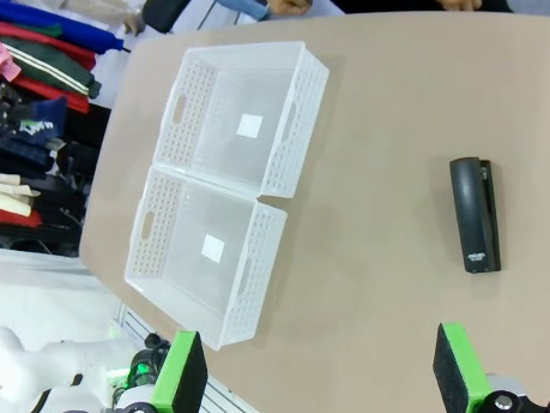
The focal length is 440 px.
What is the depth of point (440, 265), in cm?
46.6
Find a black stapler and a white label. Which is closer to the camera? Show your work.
Black stapler: at (471, 172), depth ≈ 40.7 cm
White label: at (249, 124), depth ≈ 69.0 cm
Compare the depths: 40.7 < 69.0
Closer to the camera: black stapler
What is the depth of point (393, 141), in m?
0.524
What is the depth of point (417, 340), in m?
0.468
